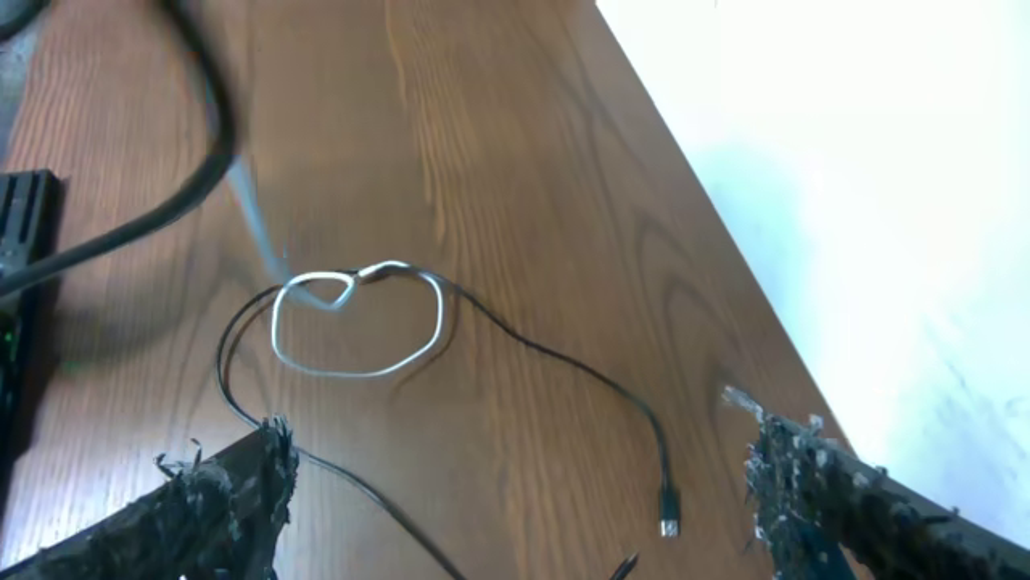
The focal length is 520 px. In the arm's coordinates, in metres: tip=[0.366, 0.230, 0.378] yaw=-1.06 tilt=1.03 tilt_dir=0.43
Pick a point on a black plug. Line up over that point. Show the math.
Black plug: at (668, 521)
Spot straight below the gripper: below the image
Error right in the image ≈ 0.190 m
Error up in the image ≈ 0.065 m
Image right, in the arm's axes = (cos(yaw), sin(yaw)) = (cos(-1.06), sin(-1.06)) = (0.489, -0.872)
Image up, in the arm's axes = (-sin(yaw), cos(yaw)) = (0.872, 0.489)
Move = error right × image right + error up × image up = 0.190 × (0.489, -0.872) + 0.065 × (0.872, 0.489) = (0.150, -0.134) m
Goal = tip + move = (0.366, 0.230) + (0.150, -0.134) = (0.516, 0.096) m
Distance to move = √(0.150² + (-0.134)²) = 0.201 m
Lined up already (within 0.02 m)? 0.201 ≥ 0.02, so no
